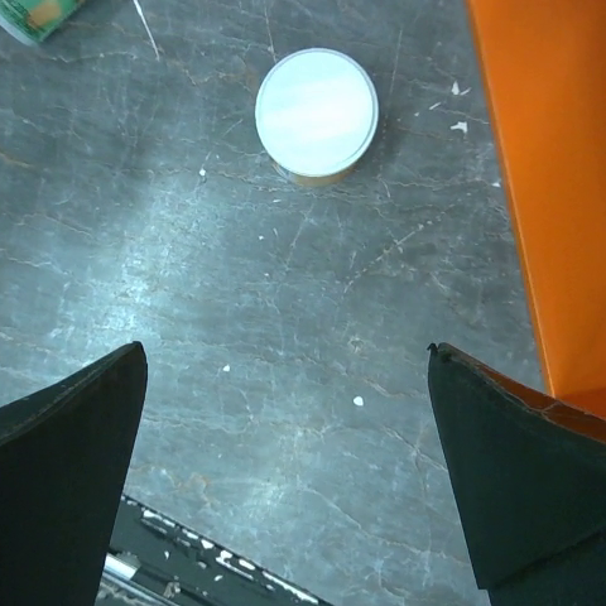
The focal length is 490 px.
How far in the gripper's pointing direction does the green-labelled can lie beyond the fingertips? Give it in cm. Round it. Tell me briefly.
About 23 centimetres along the axis.
Is the green-labelled can leftward or rightward of the gripper? Answer in a sentence.
Pretty sure it's left.
